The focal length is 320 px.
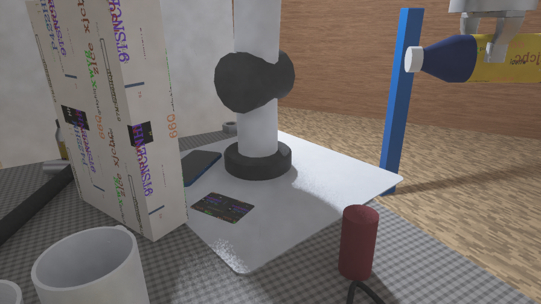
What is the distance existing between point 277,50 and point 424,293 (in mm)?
400

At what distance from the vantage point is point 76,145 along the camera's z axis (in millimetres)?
463

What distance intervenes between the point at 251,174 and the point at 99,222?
24.3 centimetres

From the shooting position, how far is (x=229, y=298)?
34.0 cm

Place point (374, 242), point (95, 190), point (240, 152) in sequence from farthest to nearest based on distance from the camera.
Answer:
point (240, 152)
point (95, 190)
point (374, 242)

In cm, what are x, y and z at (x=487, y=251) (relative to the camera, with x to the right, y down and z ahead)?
(95.3, 43.6, 141.6)

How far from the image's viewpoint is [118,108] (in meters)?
0.36

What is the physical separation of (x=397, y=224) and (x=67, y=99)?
48.2cm

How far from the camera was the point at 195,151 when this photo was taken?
677 millimetres

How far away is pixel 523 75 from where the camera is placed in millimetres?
362

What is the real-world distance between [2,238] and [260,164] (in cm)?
36.8

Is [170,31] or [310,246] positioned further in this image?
[170,31]

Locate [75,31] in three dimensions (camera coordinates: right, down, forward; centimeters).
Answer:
(-21.8, -13.5, 36.1)

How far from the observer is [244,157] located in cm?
58.3

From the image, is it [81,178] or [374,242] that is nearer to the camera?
[374,242]

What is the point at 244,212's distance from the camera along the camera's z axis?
0.48 meters

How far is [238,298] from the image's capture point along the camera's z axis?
339mm
